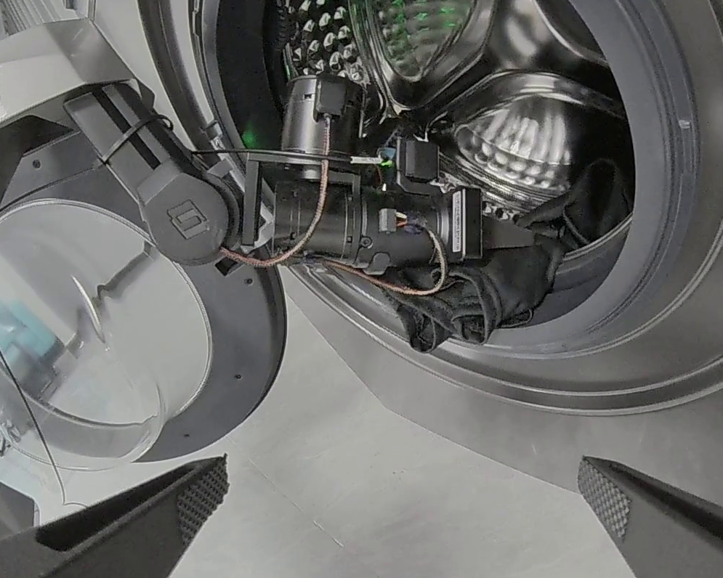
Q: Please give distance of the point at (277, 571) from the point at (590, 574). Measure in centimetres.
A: 46.6
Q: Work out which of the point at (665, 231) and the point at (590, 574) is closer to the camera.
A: point at (665, 231)
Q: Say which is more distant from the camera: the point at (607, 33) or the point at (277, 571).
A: point at (277, 571)
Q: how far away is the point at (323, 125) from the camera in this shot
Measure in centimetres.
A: 21.3
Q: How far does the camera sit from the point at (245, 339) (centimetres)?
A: 40.7
